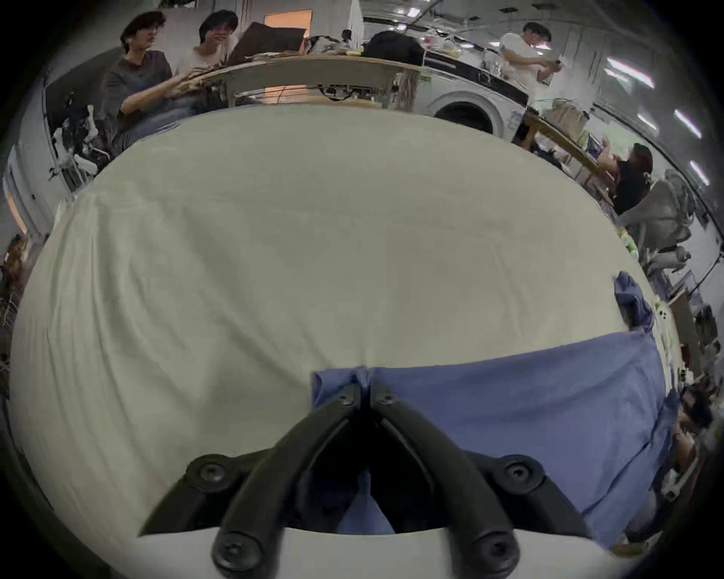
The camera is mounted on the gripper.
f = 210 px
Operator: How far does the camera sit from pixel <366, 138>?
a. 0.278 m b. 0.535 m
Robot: a.
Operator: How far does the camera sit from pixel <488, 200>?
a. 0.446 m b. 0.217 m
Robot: b.
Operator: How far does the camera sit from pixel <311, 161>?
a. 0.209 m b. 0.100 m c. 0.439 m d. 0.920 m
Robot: a.
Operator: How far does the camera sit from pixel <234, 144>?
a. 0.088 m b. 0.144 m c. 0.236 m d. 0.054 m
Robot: c.
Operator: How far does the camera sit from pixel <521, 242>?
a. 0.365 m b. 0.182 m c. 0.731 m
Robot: b.
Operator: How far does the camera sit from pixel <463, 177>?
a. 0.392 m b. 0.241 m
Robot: b.
